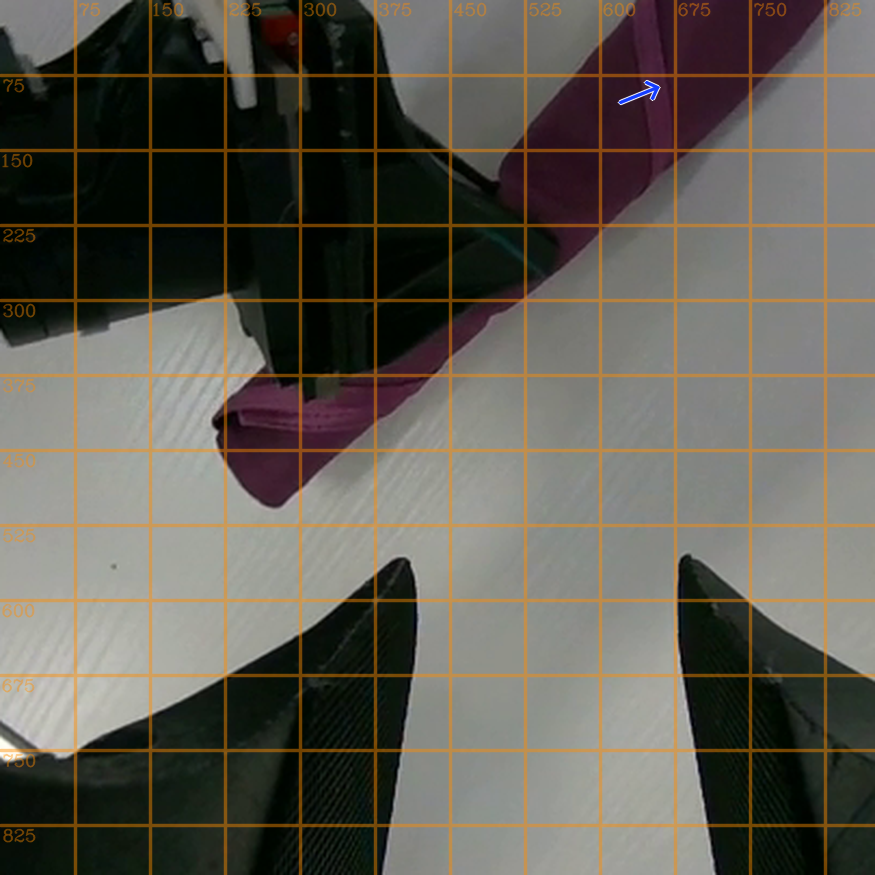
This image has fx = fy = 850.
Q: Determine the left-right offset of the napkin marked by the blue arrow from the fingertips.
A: Right by 3.6 cm.
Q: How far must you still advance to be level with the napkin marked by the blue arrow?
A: 17.9 cm.
